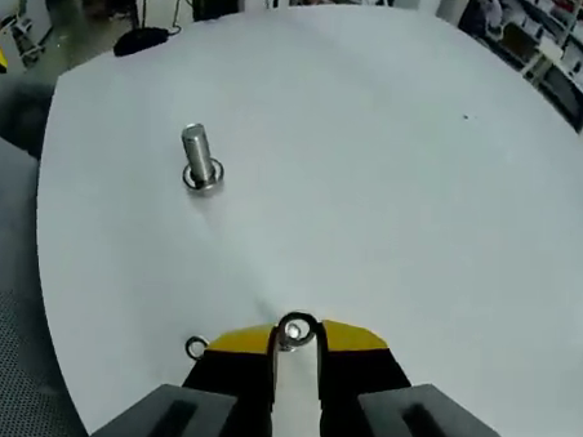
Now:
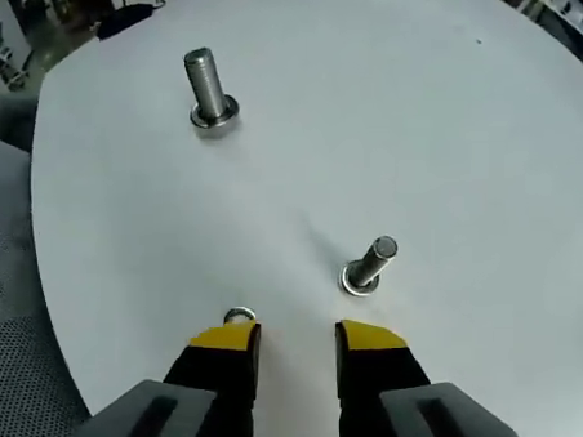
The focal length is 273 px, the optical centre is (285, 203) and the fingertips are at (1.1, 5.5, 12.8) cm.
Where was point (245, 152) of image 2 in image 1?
[226, 215]
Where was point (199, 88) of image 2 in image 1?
[192, 156]
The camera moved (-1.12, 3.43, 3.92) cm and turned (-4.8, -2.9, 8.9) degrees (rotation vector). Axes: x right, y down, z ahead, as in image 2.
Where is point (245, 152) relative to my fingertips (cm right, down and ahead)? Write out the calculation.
Same point in image 1: (226, 215)
Lens distortion: small
Without the rotation = (226, 215) rotated by (4.8, 2.9, -8.9) degrees = (241, 200)
Shift in y = 200 - 152 = 48 px
Pixels from centre = 200 - 203 = -3 px
Depth = (focal length * move down - pixels from centre * move ahead) / shift = (273 * 3.43 - (-3) * 3.92) / 48 = (936.39 - (-11.76)) / 48 = 948.15 / 48 = 19.8 cm
Right of the camera = (x - centre x) * depth / focal length = (245 - 285) * 19.8 / 273 = -2.9 cm
Down from the camera = (y - centre y) * depth / focal length = (152 - 203) * 19.8 / 273 = -3.7 cm
Offset = (right, down, depth) - fingertips = (-2.9, -3.7, 19.8) - (1.1, 5.5, 12.8) = (-4.0, -9.2, 7.0) cm
Would closing now pinch that exact spot? no
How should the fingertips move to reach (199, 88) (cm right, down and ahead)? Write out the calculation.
Same point in image 1: (192, 156)
Lens distortion: too large to triangulate
Depth: about 16.3 cm
Right of the camera: about -5.7 cm
Down from the camera: about -7.6 cm
Offset = (right, down, depth) - fingertips = (-5.7, -7.6, 16.3) - (1.1, 5.5, 12.8) = (-6.8, -13.1, 3.5) cm
Would closing now pinch that exact spot? no
